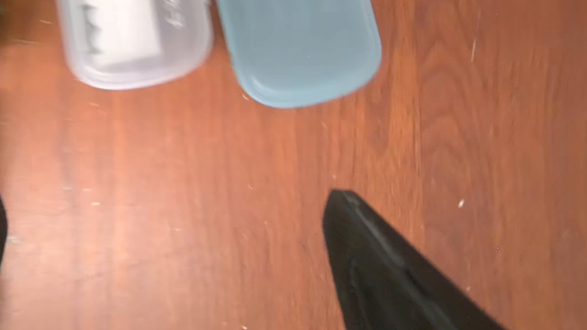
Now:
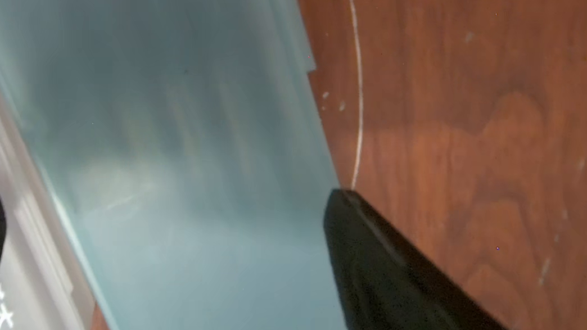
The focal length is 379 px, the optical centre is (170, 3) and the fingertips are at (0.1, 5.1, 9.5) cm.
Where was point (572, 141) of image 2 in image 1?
out of view
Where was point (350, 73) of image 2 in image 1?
out of view
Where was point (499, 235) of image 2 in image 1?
[445, 23]
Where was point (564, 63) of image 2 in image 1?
out of view
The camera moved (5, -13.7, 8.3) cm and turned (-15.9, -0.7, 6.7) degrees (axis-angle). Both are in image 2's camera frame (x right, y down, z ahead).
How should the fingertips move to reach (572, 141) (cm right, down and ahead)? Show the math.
Same point in image 1: out of view, so can't triangulate
Depth ~ 11.6 cm
Right of the camera ~ 12.4 cm
Down from the camera ~ 4.0 cm
From the fingertips = (right, down, depth) - fingertips = (12.4, 4.0, 11.6) - (0.1, 5.1, 9.5) = (12.3, -1.1, 2.1) cm
Between the fingers? no
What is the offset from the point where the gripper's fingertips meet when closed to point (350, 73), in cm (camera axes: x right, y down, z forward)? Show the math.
Same point in image 1: out of view, so can't triangulate
Depth ~ 11.2 cm
Right of the camera ~ 5.4 cm
Down from the camera ~ 1.9 cm
From the fingertips = (right, down, depth) - fingertips = (5.4, 1.9, 11.2) - (0.1, 5.1, 9.5) = (5.3, -3.2, 1.7) cm
Between the fingers? no
